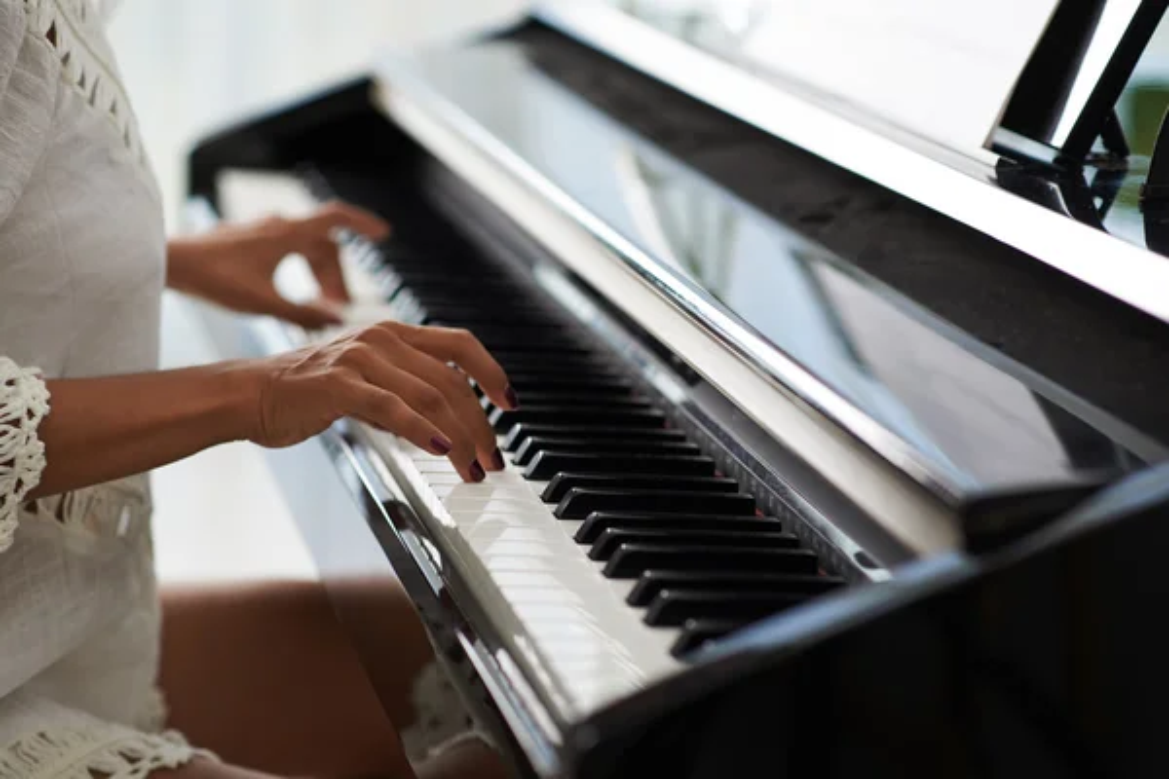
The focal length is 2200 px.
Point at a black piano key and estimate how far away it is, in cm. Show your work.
Position in the image: (706, 559)
Opposite edges: (608, 561), (817, 559)
Span in the image = √((817 - 608)² + (561 - 559)²) = 209 px
True span ≈ 10.1 cm
Depth = focal length × true span / span in the image = 2200 × 10.1 / 209 = 106.3 cm
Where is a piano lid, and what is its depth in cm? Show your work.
Position in the image: (778, 291)
Opposite edges: (386, 63), (1105, 478)
Span in the image = √((1105 - 386)² + (478 - 63)²) = 830 px
True span ≈ 44.3 cm
Depth = focal length × true span / span in the image = 2200 × 44.3 / 830 = 117.4 cm
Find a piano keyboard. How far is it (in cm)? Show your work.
Position in the image: (579, 491)
Opposite edges: (318, 184), (704, 643)
Span in the image = √((704 - 318)² + (643 - 184)²) = 600 px
True span ≈ 30.6 cm
Depth = focal length × true span / span in the image = 2200 × 30.6 / 600 = 112.2 cm
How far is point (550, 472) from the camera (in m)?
1.18
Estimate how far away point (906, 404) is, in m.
1.06
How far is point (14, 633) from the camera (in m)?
1.23
